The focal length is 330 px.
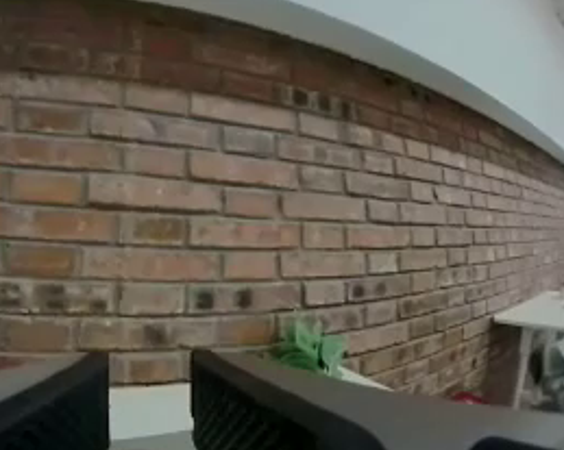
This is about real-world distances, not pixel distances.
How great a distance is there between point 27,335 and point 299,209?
0.542 m

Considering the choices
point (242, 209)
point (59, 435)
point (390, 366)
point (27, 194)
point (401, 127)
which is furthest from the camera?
point (401, 127)

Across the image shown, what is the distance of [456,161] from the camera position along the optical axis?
1.077 metres

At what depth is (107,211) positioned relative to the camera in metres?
0.461

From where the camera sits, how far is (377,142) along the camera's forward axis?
0.841 m

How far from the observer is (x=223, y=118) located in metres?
0.591

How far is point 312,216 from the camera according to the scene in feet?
2.302

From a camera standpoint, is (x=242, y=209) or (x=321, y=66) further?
(x=321, y=66)

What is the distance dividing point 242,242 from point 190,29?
16.77 inches

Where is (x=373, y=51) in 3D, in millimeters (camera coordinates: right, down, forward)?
(223, -375, 711)

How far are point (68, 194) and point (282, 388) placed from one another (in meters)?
0.474

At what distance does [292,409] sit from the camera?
7.0cm

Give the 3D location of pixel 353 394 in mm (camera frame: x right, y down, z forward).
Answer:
(19, 40, 79)

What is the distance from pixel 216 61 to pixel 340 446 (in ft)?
2.141

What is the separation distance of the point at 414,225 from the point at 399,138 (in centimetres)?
22.7

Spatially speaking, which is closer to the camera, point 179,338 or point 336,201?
point 179,338

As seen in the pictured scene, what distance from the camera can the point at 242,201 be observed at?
0.606 metres

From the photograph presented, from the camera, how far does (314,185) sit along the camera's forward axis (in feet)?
2.326

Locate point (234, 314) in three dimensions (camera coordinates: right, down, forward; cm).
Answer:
(-8.0, 16.1, 58.7)

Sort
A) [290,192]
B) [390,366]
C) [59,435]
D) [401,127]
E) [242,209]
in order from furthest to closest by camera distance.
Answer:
[401,127]
[390,366]
[290,192]
[242,209]
[59,435]

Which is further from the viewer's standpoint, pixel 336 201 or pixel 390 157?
pixel 390 157

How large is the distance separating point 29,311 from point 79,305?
7.9 cm

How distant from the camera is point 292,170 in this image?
2.224 feet
